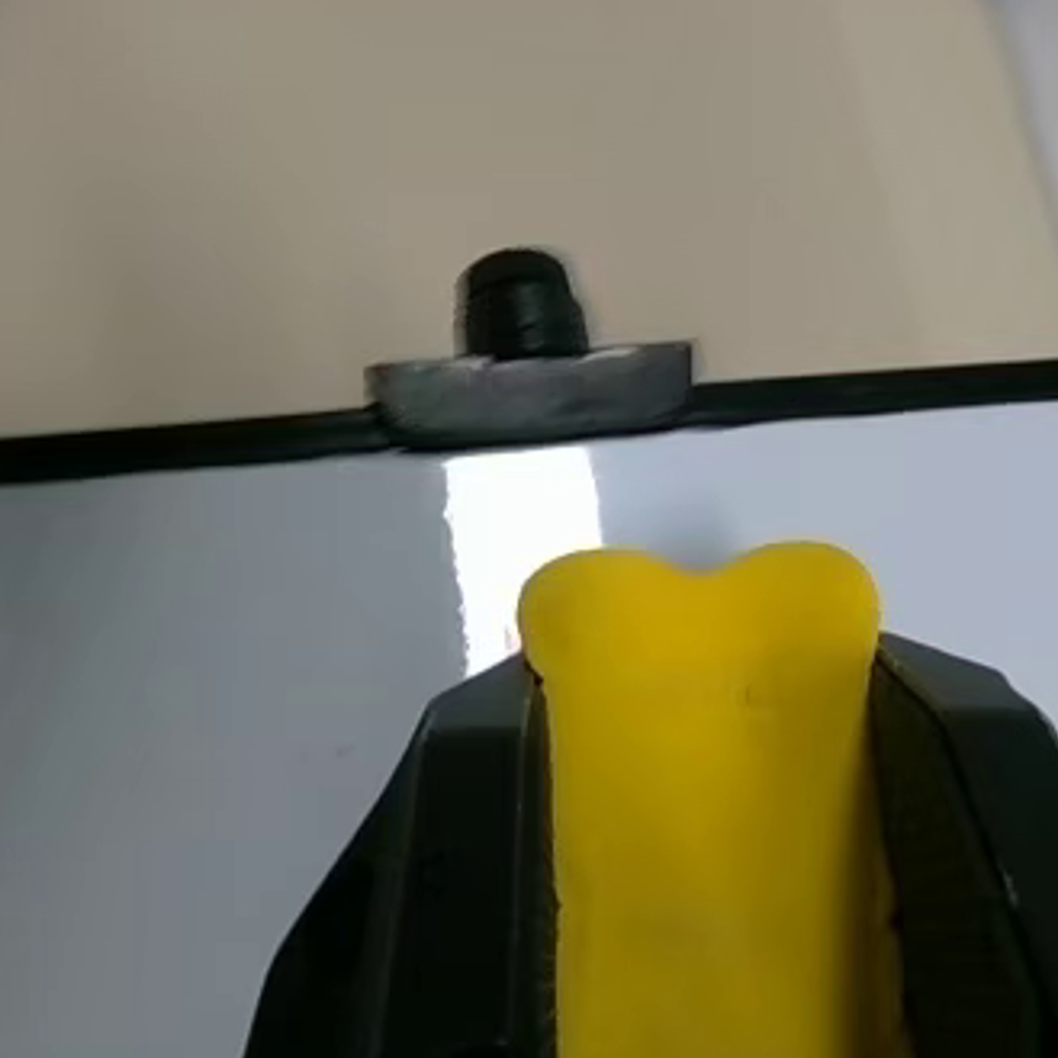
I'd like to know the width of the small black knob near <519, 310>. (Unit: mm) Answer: Approximately 11 millimetres.
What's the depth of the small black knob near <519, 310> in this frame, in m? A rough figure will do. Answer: Approximately 0.12 metres.
